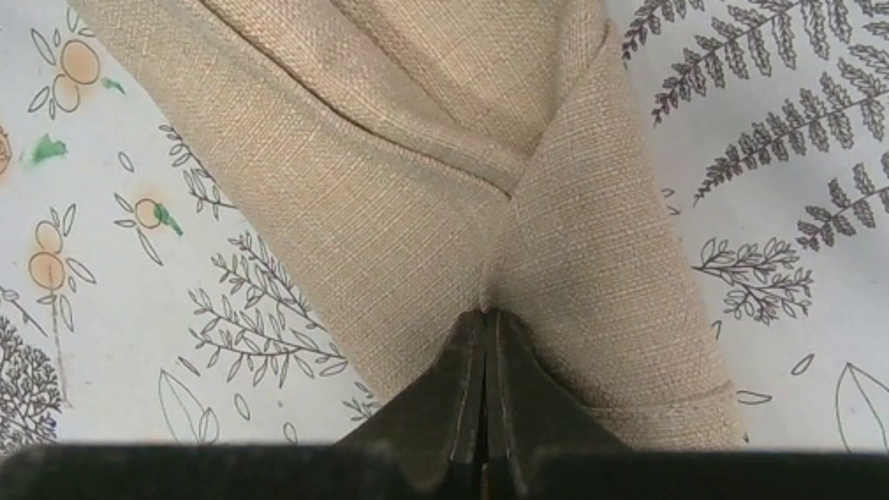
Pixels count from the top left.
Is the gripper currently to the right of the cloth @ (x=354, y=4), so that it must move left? yes
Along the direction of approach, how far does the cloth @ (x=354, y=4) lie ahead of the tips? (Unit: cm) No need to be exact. about 5 cm
